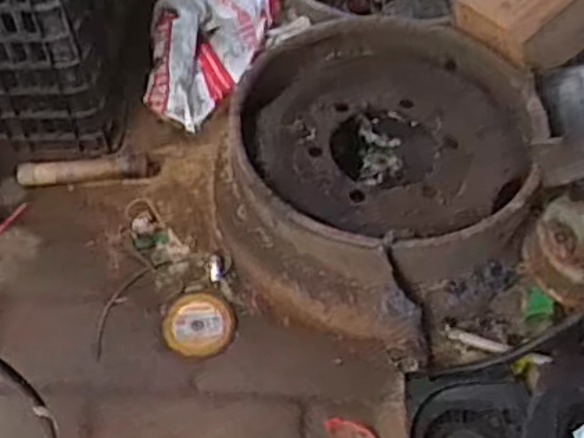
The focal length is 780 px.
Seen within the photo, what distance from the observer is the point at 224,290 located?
3.311ft

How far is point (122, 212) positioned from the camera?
1.105m

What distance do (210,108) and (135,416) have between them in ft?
1.682

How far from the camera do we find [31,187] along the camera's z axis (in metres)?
1.128

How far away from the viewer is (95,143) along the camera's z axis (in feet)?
3.819

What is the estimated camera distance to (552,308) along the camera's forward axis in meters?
0.931

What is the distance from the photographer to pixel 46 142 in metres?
1.146

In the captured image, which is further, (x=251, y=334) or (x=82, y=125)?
(x=82, y=125)

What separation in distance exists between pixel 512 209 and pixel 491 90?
233mm

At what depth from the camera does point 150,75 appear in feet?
4.194

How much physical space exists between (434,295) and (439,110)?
306mm

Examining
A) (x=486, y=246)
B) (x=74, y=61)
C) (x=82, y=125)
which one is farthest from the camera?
(x=82, y=125)

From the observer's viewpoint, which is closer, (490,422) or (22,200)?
(490,422)

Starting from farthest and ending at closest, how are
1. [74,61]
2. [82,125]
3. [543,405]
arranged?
[82,125], [74,61], [543,405]

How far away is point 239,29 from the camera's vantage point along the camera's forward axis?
130.7cm

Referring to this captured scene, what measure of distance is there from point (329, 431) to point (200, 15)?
0.765 m

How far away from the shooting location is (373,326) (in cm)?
93.6

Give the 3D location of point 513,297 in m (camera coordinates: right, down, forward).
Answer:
(0.276, 0.098, 0.966)

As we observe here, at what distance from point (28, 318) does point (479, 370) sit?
1.849 ft

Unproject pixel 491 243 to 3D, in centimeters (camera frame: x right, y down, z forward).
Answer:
(23.6, 2.9, 91.9)

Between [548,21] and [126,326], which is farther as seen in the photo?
[548,21]

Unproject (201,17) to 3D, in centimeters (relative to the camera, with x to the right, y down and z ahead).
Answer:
(-15.4, -34.4, 133.5)

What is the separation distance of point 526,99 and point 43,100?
2.156 feet
